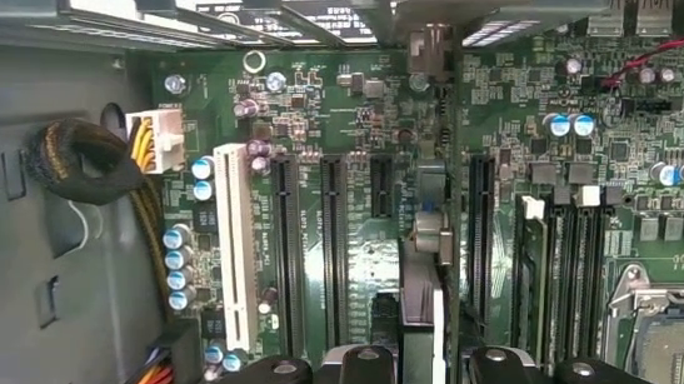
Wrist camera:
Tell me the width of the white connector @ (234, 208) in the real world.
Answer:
approximately 0.5 inches
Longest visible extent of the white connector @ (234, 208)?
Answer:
approximately 3.4 inches
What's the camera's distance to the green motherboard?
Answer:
approximately 8.1 inches
